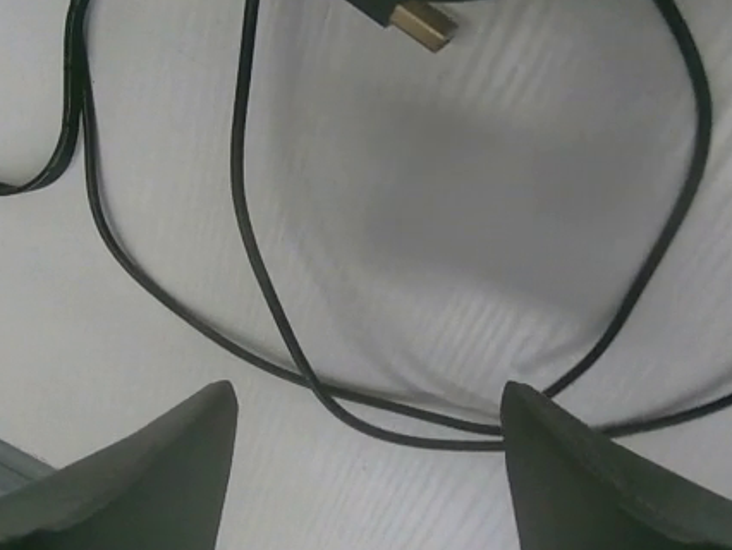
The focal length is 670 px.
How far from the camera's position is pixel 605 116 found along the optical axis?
16.2cm

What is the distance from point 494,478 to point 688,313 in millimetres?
76

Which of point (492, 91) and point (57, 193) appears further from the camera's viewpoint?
point (57, 193)

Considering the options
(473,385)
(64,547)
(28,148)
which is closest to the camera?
(64,547)

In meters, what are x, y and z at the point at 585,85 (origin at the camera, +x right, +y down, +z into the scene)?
(0.052, -0.045, 0.161)

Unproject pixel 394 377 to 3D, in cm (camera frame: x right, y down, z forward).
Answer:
(0.9, 3.1, 20.2)

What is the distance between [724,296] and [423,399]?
8.7 cm

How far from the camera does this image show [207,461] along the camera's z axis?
12.5 cm

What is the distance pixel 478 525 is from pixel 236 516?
9.1 centimetres

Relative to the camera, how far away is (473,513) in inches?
8.25

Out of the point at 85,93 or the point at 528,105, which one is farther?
the point at 85,93

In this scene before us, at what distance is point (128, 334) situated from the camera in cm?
22.8

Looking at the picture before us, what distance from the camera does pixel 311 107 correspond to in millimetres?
184

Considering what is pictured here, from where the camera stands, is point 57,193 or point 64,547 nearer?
point 64,547

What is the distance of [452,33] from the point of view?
152mm

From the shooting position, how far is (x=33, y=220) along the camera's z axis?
0.738 feet

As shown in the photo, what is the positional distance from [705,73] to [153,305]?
17.0 cm

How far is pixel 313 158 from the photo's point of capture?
0.188 meters

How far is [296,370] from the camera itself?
213 millimetres

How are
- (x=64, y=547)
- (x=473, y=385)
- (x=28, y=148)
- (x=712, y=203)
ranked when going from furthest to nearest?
1. (x=28, y=148)
2. (x=473, y=385)
3. (x=712, y=203)
4. (x=64, y=547)

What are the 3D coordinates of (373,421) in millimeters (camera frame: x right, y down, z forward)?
(2, 47, 210)

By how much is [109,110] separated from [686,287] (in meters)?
0.169

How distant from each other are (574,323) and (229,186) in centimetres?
10.5
